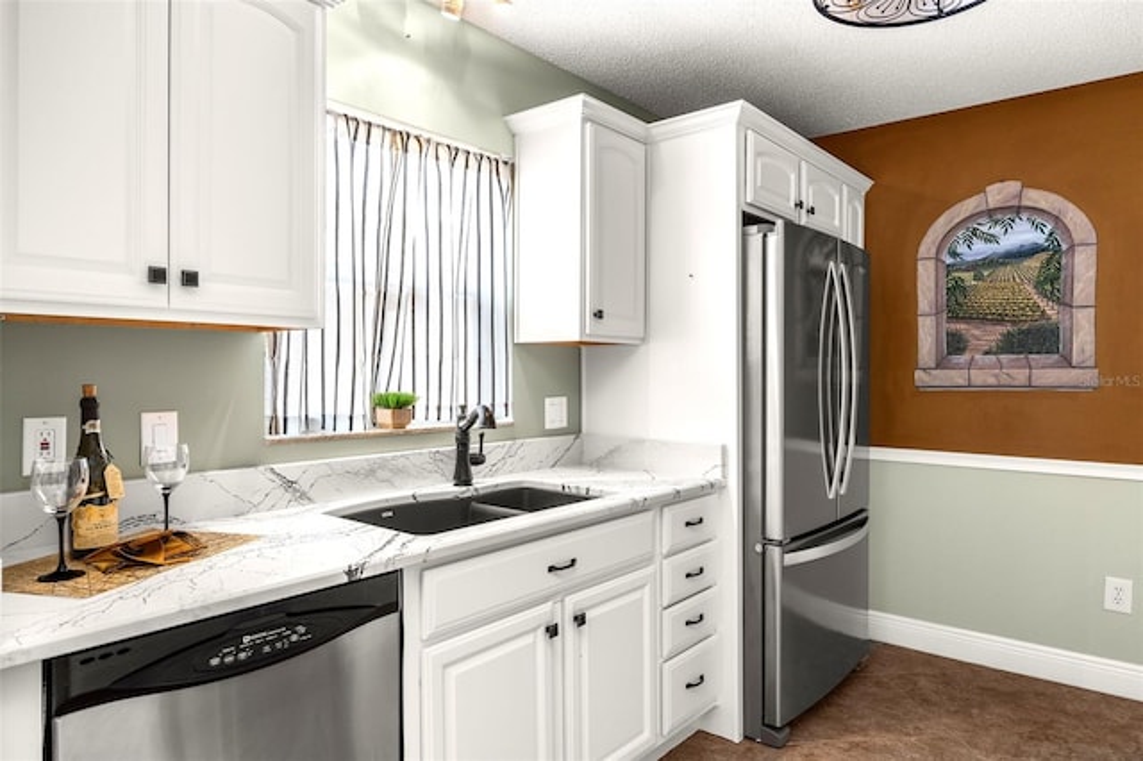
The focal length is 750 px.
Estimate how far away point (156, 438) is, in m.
1.843
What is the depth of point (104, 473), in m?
1.603
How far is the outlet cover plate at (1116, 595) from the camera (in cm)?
307.0
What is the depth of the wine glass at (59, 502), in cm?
136.8
